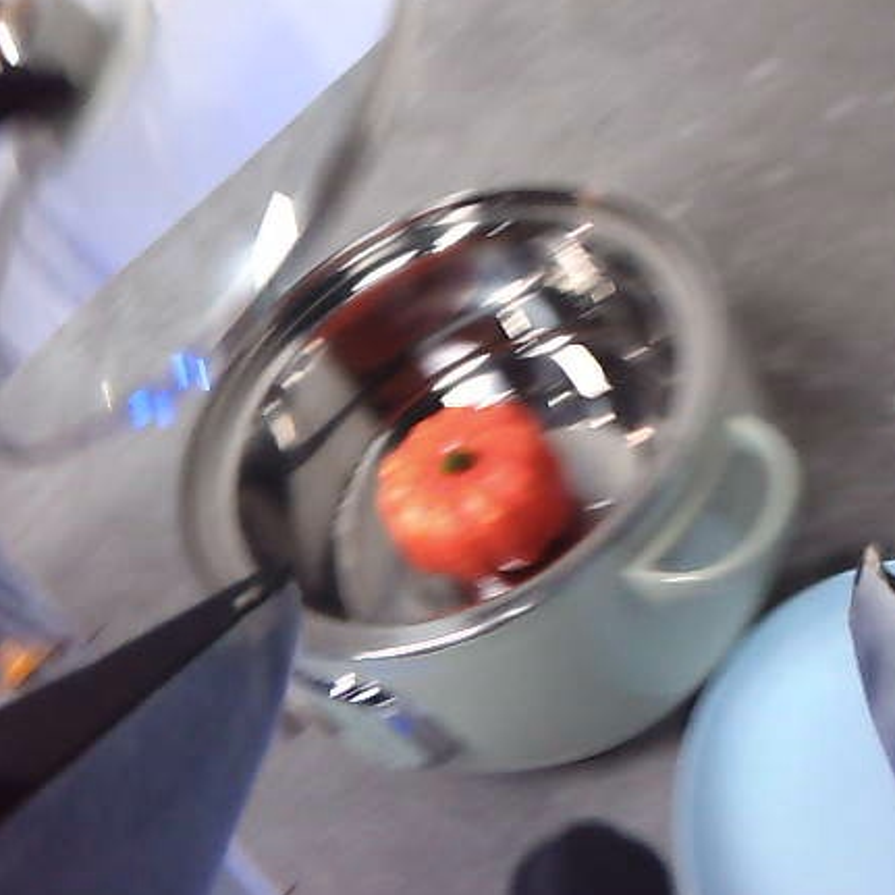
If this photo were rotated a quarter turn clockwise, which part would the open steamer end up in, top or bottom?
bottom
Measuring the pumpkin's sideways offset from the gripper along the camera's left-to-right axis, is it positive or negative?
negative
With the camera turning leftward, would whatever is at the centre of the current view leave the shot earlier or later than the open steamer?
later
